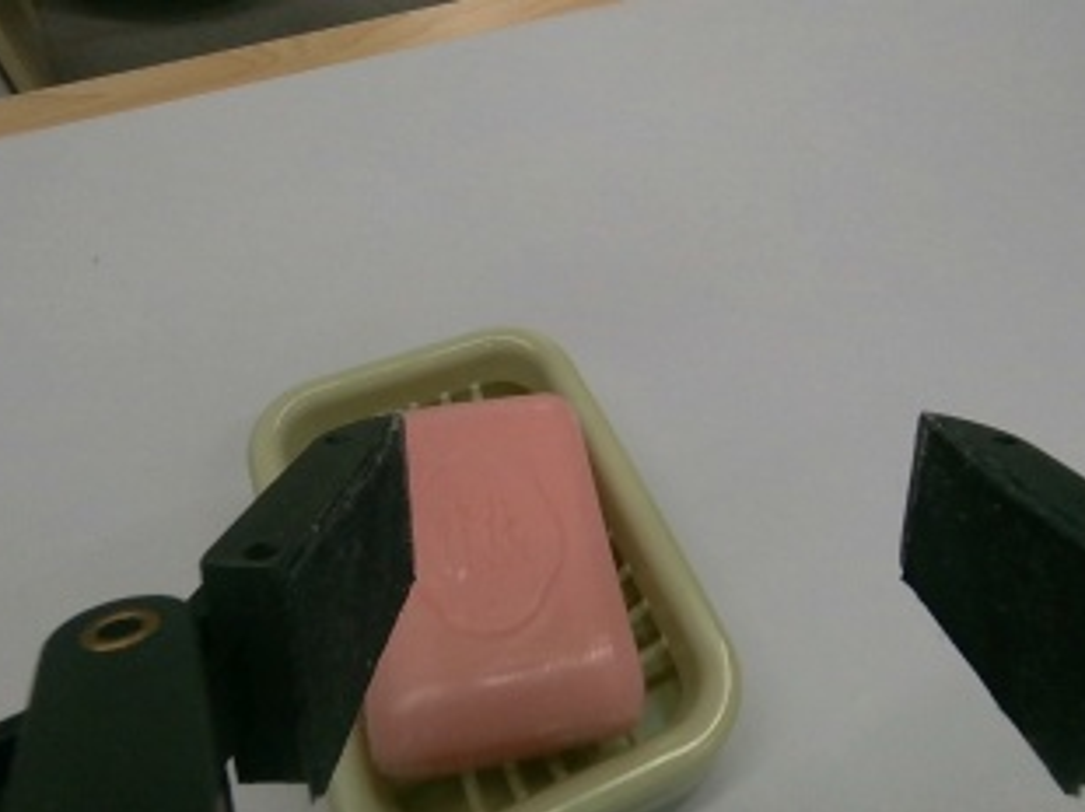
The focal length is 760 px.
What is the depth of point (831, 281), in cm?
27.0
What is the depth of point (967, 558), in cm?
8.6
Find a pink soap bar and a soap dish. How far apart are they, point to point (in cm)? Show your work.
Pink soap bar: at (509, 680), depth ≈ 14.3 cm
Soap dish: at (565, 796), depth ≈ 14.2 cm
Gap in the image plane ≈ 2.4 cm
Depth gap = 14.3 - 14.2 = 0.1 cm
Total distance = sqrt(gap in the image plane^2 + depth gap^2) = sqrt(2.4^2 + 0.1^2) = 2.4 cm
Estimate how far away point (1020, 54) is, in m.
0.368
